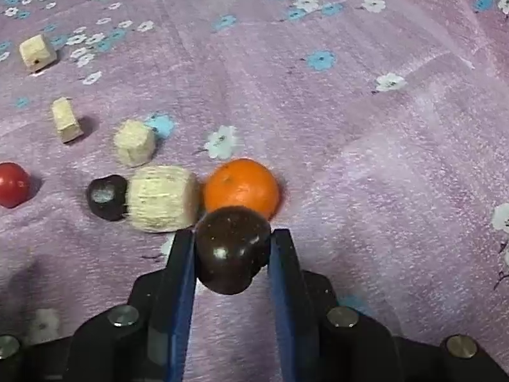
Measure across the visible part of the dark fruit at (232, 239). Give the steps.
Physical span ≈ 2.6 cm
Edge pixels: (232, 207), (232, 294)
Span in pixels = 294 − 207 = 87 px
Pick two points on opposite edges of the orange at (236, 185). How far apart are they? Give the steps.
Physical span ≈ 3.5 cm
Edge pixels: (205, 182), (279, 191)
Span in pixels = √((279 − 205)² + (191 − 182)²) = 75 px
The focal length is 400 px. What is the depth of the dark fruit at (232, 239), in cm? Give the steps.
Distance from the camera = focal length × physical span ÷ span in pixels = 400 × 2.6 ÷ 87 = 12.0 cm
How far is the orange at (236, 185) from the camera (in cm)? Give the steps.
Distance from the camera = focal length × physical span ÷ span in pixels = 400 × 3.5 ÷ 75 = 18.7 cm
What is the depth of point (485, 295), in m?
0.124
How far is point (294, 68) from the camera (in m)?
0.260
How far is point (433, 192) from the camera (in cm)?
16.5
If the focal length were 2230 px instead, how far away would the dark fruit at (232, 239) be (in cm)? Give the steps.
Distance from the camera = focal length × physical span ÷ span in pixels = 2230 × 2.6 ÷ 87 = 66.6 cm
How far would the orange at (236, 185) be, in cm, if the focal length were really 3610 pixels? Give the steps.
Distance from the camera = focal length × physical span ÷ span in pixels = 3610 × 3.5 ÷ 75 = 168.5 cm
